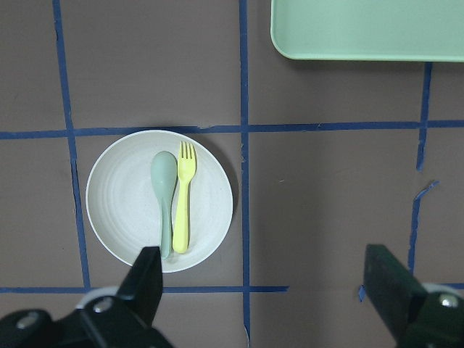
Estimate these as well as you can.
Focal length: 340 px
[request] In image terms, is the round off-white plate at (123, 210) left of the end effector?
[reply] yes
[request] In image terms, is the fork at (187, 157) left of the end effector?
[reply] yes
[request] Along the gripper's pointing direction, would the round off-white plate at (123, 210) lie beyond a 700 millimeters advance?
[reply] no
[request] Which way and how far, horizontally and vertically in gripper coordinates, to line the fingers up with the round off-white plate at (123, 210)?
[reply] left 182 millimeters, down 81 millimeters
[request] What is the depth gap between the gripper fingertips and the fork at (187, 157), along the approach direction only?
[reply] 304 millimeters
